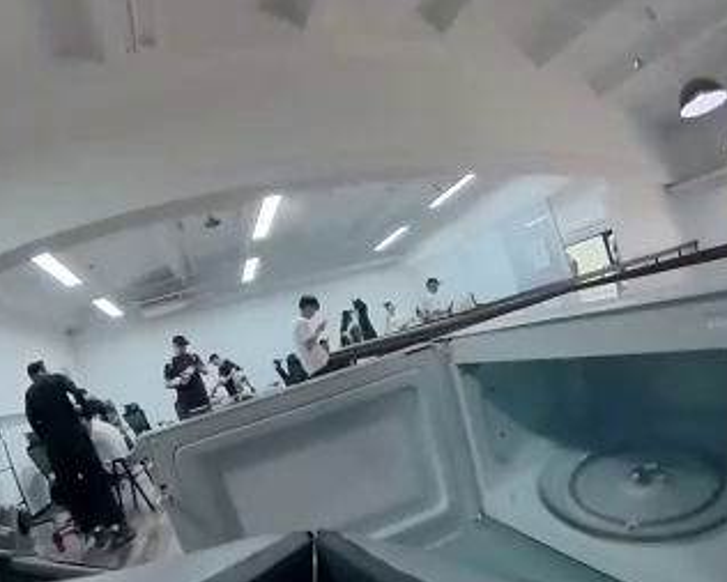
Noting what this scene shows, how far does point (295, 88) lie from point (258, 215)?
1.945 m

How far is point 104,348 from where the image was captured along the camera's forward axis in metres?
4.067

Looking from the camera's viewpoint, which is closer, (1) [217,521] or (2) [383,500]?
(1) [217,521]

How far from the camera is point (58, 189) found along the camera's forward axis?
1.630m

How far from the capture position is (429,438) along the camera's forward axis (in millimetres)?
386

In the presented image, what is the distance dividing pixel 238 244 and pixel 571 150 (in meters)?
4.129

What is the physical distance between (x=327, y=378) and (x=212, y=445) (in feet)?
0.464

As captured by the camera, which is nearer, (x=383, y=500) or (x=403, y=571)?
(x=403, y=571)

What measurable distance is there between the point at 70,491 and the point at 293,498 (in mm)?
3263

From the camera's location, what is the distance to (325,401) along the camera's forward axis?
353 millimetres

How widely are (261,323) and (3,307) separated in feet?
12.004

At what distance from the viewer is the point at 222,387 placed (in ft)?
12.964

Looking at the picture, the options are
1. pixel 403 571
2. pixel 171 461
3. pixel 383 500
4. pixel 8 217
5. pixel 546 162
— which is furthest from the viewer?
pixel 546 162

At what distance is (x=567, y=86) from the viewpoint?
13.020 ft

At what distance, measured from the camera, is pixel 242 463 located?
32.0 centimetres

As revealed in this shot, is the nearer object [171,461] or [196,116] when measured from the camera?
[171,461]

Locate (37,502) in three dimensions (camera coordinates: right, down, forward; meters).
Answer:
(-3.854, 2.354, 2.545)

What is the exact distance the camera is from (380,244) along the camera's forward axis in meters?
4.916

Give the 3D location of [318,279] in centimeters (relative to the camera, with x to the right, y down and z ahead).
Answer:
(-62.6, -17.0, 491.3)

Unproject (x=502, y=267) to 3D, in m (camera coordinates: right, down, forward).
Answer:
(2.002, -0.366, 4.996)

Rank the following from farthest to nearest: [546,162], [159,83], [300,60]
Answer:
[546,162] → [300,60] → [159,83]

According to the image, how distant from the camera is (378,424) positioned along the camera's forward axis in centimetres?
37.3

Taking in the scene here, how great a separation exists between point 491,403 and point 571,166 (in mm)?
4153
